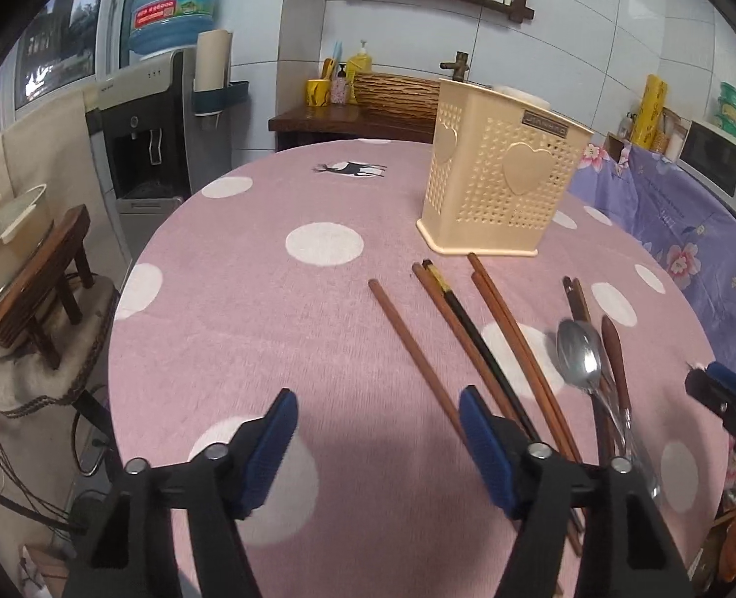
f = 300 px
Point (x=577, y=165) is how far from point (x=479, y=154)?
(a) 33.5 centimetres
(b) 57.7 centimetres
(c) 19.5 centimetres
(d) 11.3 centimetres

d

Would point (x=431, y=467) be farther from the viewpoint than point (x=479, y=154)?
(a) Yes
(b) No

b

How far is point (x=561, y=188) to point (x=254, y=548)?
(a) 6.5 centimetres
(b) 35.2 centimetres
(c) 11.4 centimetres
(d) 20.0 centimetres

b

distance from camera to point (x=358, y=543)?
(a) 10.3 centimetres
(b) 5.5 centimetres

a

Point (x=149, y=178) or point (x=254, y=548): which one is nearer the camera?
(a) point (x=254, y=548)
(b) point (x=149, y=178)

a

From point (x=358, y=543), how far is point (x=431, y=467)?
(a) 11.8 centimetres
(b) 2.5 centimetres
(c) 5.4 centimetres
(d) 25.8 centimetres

c

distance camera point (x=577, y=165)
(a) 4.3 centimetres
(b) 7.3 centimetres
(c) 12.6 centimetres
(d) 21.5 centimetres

d

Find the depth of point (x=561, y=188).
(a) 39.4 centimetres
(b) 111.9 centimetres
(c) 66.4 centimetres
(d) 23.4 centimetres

d

